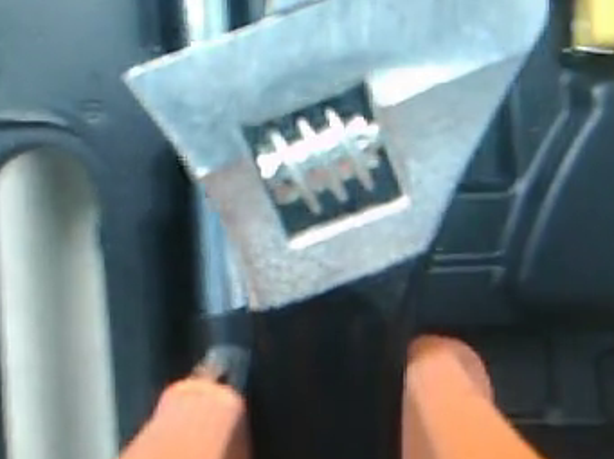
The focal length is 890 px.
**Question:** Is the distance from the camera to the wrench at x=344, y=51 smaller than the distance from the camera to pixel x=587, y=328? Return a boolean.
**Answer:** true

**Question:** what is distance of pixel x=170, y=297 to the camera
Use cm.
**Answer:** 18.6 cm

**Question:** Which one is closer to the lens, pixel x=361, y=206 or pixel x=551, y=443, in this image?
**Answer:** pixel x=361, y=206

**Question:** I want to know how far pixel x=240, y=243 is from the camera. Use cm.
**Answer:** 10.4 cm

